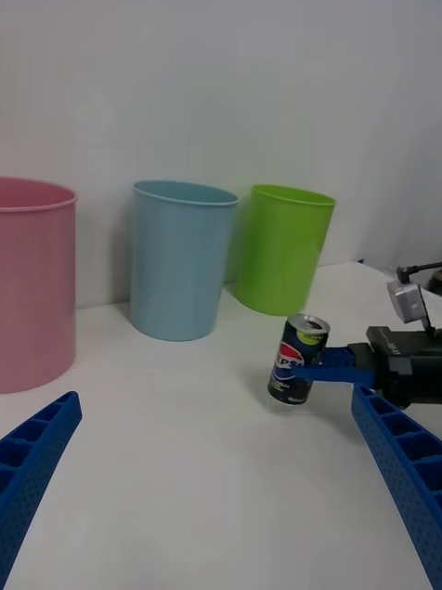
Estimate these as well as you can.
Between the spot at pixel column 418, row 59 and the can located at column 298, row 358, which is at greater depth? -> The spot at pixel column 418, row 59.
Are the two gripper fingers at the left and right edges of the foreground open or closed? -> Open, spread wide apart
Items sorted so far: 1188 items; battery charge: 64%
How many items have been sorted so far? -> So far, 1188 items have been sorted.
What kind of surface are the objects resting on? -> They are resting on a plain, smooth white surface.
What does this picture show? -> Three bins in pink, light blue and green stand along a wall on a white surface, with a dark Pepsi can in front of them and another blue-tipped gripper reaching to it from the right.
